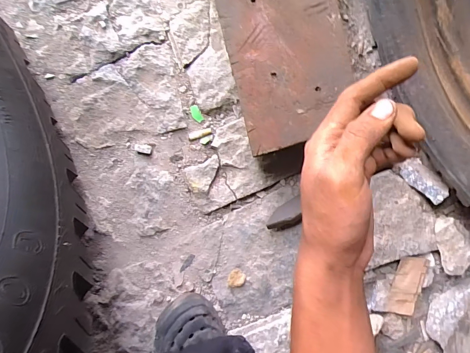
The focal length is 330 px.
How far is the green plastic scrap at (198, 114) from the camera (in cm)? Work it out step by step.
Edge pixels: (191, 105), (200, 122)
Physical size ≈ 3.1 cm
Size in pixels = √((200 − 191)² + (122 − 105)²) = 19 px
Depth = focal length × physical size / size in pixels = 330 × 3.1 / 19 = 53.8 cm
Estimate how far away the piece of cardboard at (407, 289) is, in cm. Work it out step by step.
Edge pixels: (417, 257), (398, 314)
Physical size ≈ 10.2 cm
Size in pixels = √((417 − 398)² + (314 − 257)²) = 60 px
Depth = focal length × physical size / size in pixels = 330 × 10.2 / 60 = 56.1 cm
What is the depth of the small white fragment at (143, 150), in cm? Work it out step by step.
Edge pixels: (134, 146), (152, 150)
Physical size ≈ 3.0 cm
Size in pixels = √((152 − 134)² + (150 − 146)²) = 18 px
Depth = focal length × physical size / size in pixels = 330 × 3.0 / 18 = 55.0 cm
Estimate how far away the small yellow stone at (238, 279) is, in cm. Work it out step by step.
Edge pixels: (236, 268), (236, 287)
Physical size ≈ 3.1 cm
Size in pixels = 287 − 268 = 19 px
Depth = focal length × physical size / size in pixels = 330 × 3.1 / 19 = 53.8 cm
